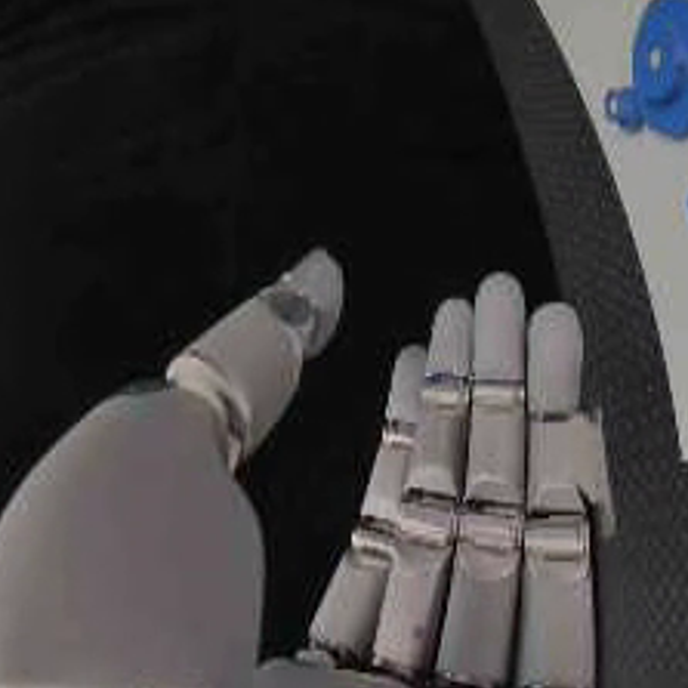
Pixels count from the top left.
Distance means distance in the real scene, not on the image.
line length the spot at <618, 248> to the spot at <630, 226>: 1.8 centimetres
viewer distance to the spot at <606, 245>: 28.2 centimetres
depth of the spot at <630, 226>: 25.4 centimetres
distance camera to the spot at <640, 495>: 23.4 centimetres
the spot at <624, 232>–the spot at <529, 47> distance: 18.2 centimetres
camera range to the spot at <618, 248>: 26.9 centimetres
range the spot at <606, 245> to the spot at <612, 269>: 1.6 centimetres
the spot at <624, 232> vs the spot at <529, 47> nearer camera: the spot at <624, 232>
